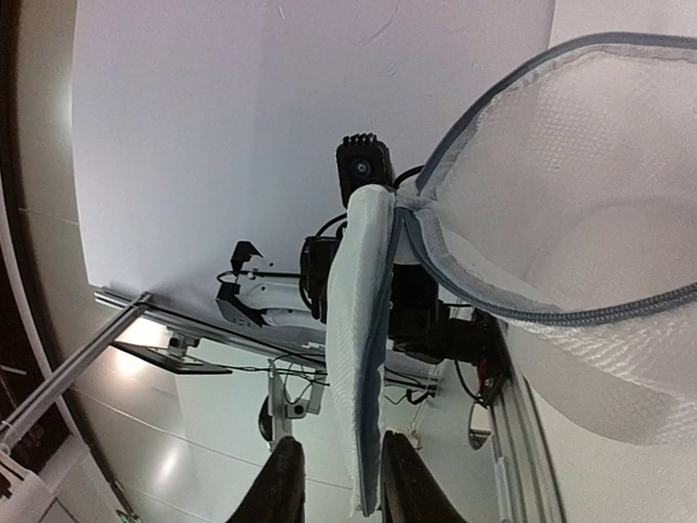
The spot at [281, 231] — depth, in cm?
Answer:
71.2 cm.
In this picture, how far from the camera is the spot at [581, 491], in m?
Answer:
0.223 m.
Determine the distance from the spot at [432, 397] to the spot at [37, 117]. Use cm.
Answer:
162.5 cm.
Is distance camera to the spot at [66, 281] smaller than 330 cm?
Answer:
Yes.
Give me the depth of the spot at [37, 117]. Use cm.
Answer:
102.8 cm.
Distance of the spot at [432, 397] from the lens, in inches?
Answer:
30.8 in.
